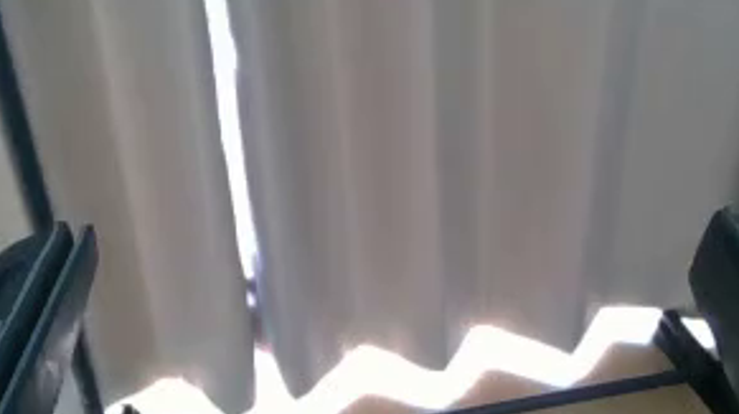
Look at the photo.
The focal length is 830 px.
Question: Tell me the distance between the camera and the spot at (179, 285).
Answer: ~0.966 meters

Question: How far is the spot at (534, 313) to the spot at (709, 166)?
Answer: ~0.281 meters

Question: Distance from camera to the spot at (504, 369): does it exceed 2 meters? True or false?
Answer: false

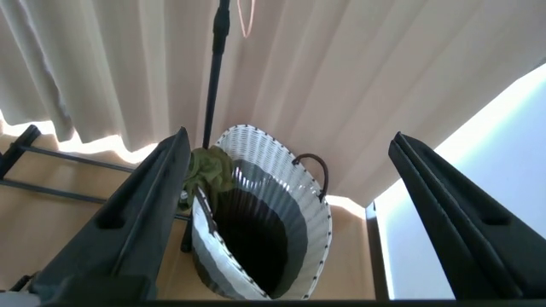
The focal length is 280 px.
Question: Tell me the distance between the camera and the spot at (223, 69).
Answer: ~0.876 meters

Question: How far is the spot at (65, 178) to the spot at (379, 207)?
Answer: ~1.291 meters

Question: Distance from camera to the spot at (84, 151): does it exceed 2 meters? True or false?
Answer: false

